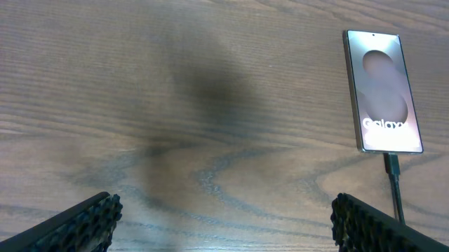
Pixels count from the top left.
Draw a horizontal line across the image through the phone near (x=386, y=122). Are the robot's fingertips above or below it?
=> Below.
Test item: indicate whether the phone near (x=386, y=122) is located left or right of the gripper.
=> Right.
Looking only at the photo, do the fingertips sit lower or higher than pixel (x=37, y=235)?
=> Higher.
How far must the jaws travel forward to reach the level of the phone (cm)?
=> Roughly 17.6 centimetres.
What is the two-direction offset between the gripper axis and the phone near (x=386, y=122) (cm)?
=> 19.2 centimetres to the right / 4.3 centimetres down.
